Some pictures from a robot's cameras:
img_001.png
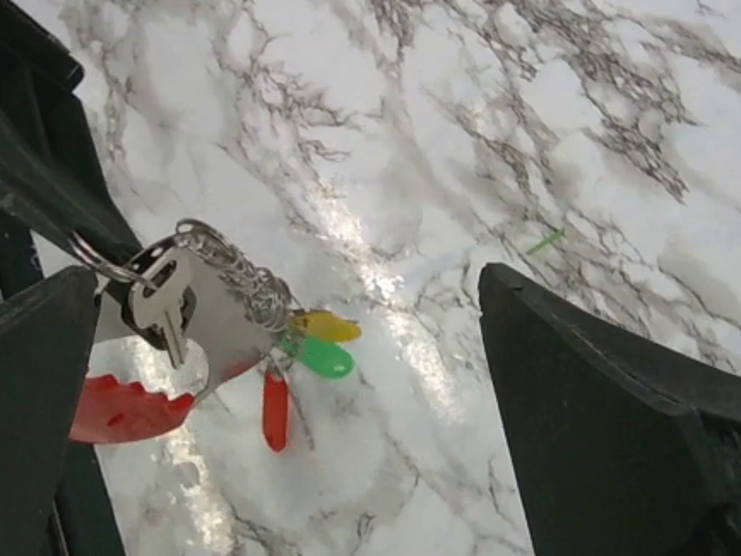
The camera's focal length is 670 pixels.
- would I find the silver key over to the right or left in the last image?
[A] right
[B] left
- B
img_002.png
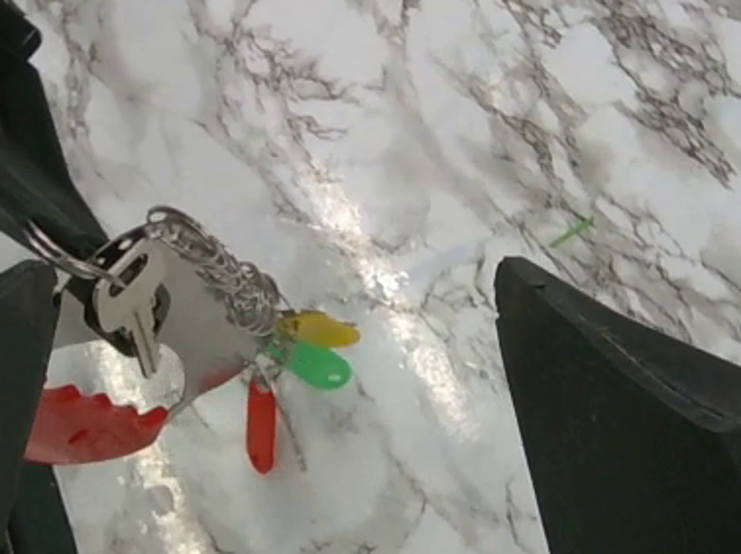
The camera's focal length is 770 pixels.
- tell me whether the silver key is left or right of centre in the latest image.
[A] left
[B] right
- A
